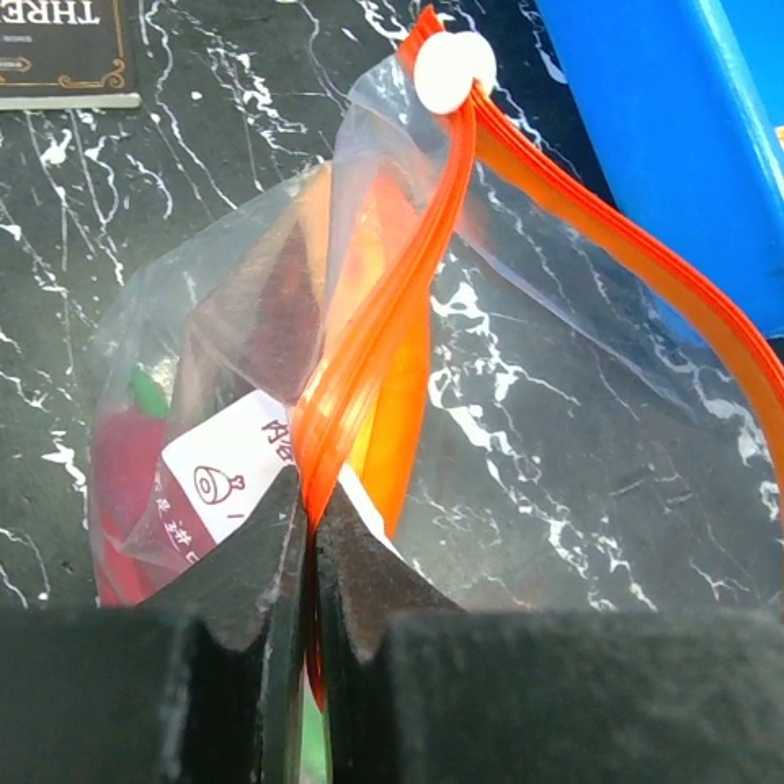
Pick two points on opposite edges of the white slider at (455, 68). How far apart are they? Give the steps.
Physical size: about 1.7 cm
Edges: (414, 85), (491, 54)
Size in the image = sqrt((491 - 414)^2 + (85 - 54)^2) = 83 px
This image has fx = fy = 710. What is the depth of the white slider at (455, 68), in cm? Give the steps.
Depth = focal length * physical size / size in the image = 710 * 1.7 / 83 = 14.5 cm
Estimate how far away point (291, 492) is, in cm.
12.9
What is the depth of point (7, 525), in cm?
32.1
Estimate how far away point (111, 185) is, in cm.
36.2
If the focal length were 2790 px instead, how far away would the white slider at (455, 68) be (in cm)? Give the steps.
Depth = focal length * physical size / size in the image = 2790 * 1.7 / 83 = 57.1 cm
